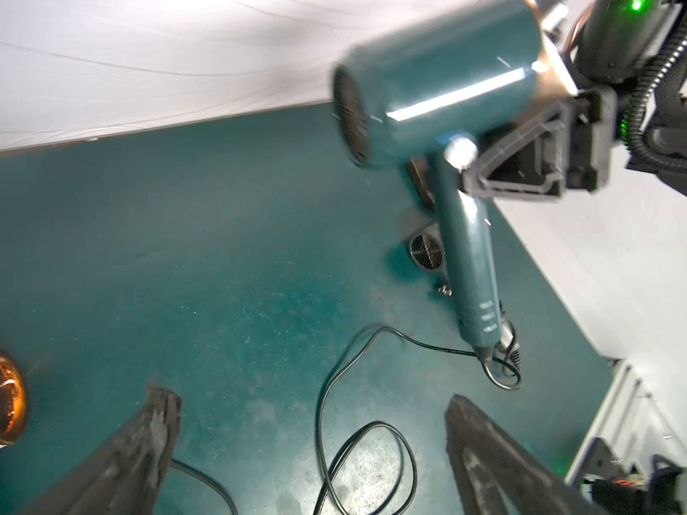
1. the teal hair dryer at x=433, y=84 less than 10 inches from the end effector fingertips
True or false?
True.
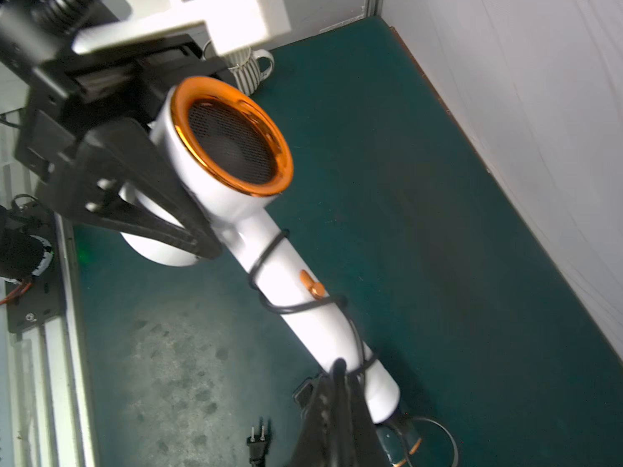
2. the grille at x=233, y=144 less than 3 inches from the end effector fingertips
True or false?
False.
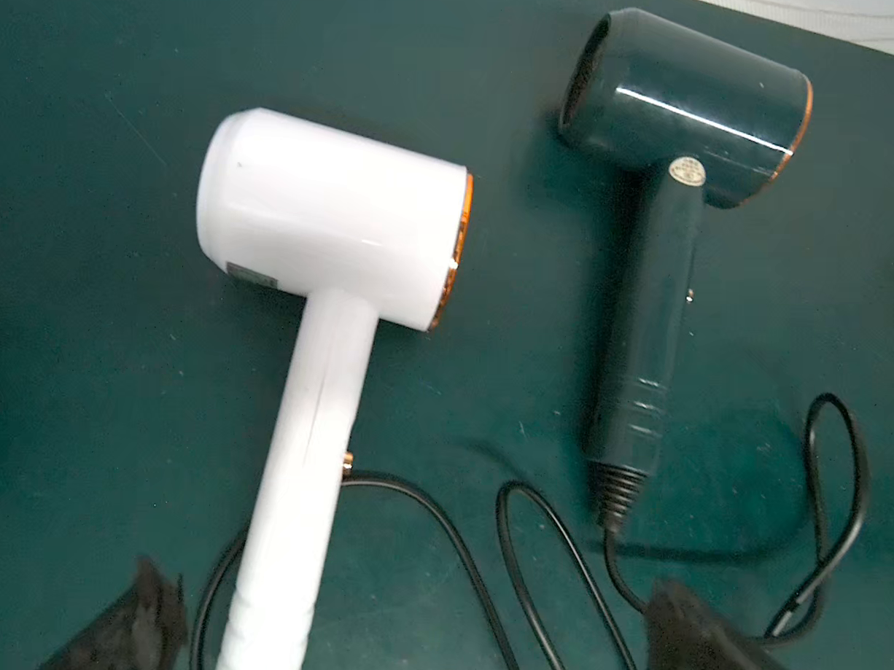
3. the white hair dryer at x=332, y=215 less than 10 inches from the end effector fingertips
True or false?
True.
